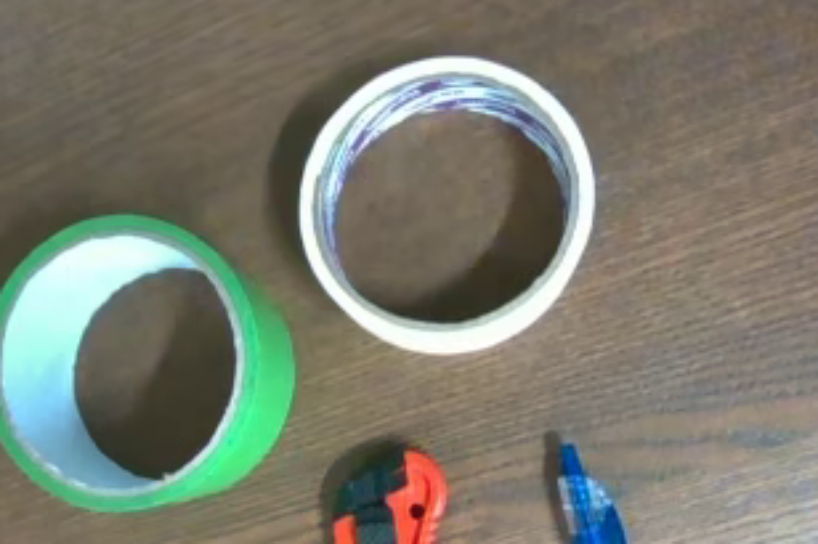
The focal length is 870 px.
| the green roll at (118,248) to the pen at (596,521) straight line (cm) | 17.4 |
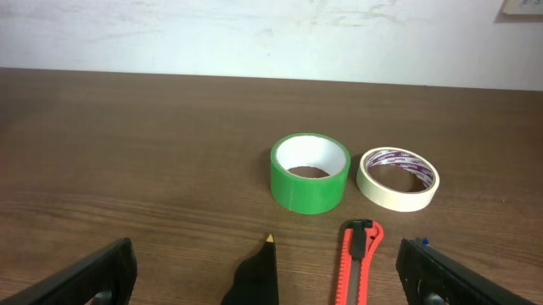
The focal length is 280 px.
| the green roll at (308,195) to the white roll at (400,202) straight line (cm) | 10.5 |
